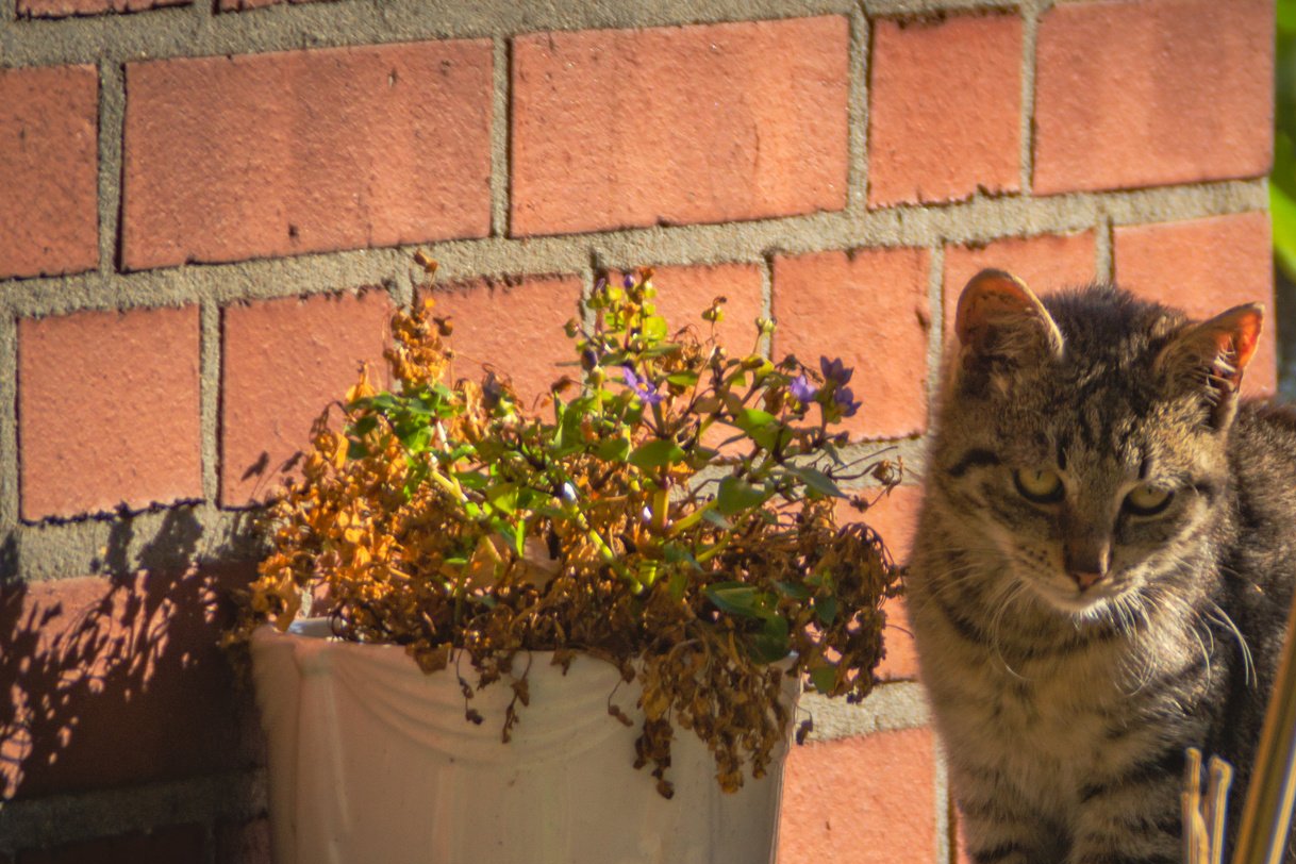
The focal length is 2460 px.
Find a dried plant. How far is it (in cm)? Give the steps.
Position in the image: (601, 521)
Edges: (294, 484), (893, 563)
Apparent size = sqrt((893 - 294)^2 + (563 - 484)^2) = 604 px
Physical size ≈ 31.3 cm
Depth = focal length * physical size / apparent size = 2460 * 31.3 / 604 = 127.5 cm
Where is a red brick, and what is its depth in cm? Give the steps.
Position in the image: (305, 151)
Edges: (126, 176), (486, 127)
Apparent size = sqrt((486 - 126)^2 + (176 - 127)^2) = 363 px
Physical size ≈ 20.0 cm
Depth = focal length * physical size / apparent size = 2460 * 20.0 / 363 = 135.5 cm
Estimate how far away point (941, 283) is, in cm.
161.4
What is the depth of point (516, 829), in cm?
124.3
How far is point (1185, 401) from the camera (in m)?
1.554
